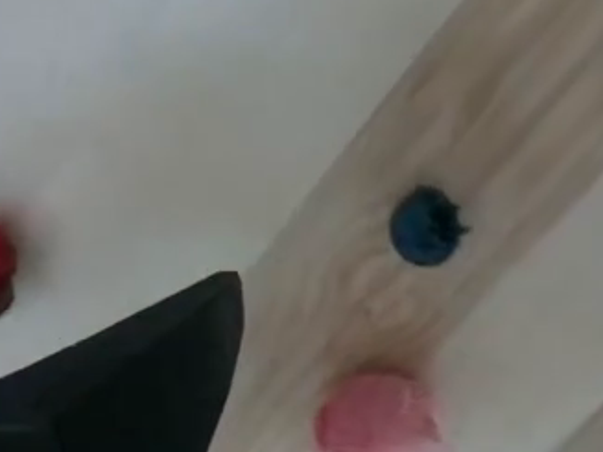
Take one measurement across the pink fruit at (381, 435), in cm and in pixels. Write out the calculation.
Physical size ≈ 2.7 cm
Endpoints: (314, 435), (439, 435)
Size in pixels = 439 − 314 = 125 px
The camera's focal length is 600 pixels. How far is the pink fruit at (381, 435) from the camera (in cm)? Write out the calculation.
Depth = focal length × physical size / size in pixels = 600 × 2.7 / 125 = 13.0 cm
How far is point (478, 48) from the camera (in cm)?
11.3
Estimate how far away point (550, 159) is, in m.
0.122
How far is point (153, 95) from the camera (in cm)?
11.3
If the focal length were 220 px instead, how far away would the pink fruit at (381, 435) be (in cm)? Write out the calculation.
Depth = focal length × physical size / size in pixels = 220 × 2.7 / 125 = 4.8 cm
